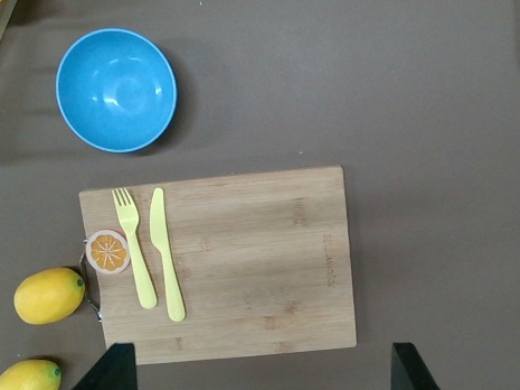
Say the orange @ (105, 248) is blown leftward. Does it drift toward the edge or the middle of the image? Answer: the edge
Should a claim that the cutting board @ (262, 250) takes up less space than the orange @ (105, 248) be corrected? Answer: yes
